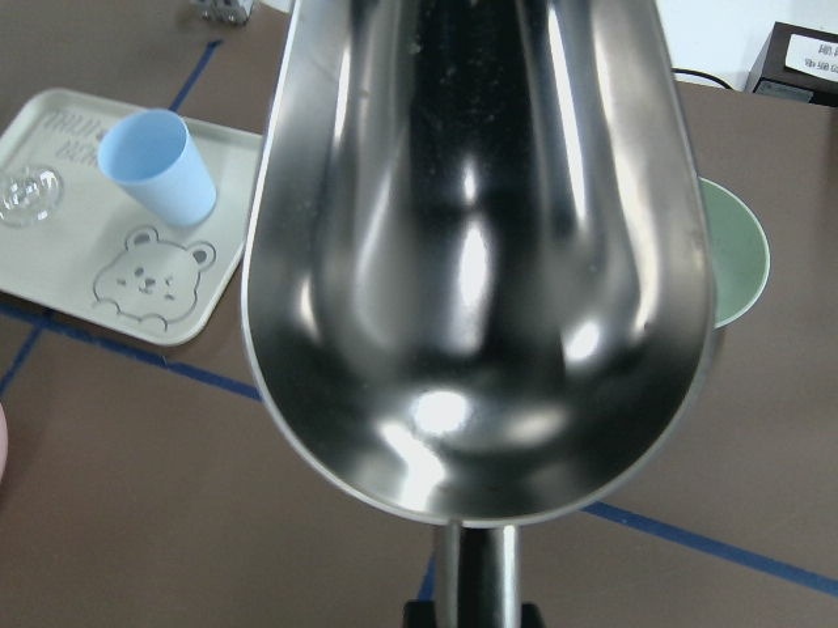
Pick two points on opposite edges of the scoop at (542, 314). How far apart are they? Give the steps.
Actual size ~ 11.9 cm
Endpoints: (244, 314), (711, 314)
Size in pixels = 711 - 244 = 467 px
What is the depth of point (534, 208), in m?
0.19
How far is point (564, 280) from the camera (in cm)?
18.1
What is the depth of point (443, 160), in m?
0.19
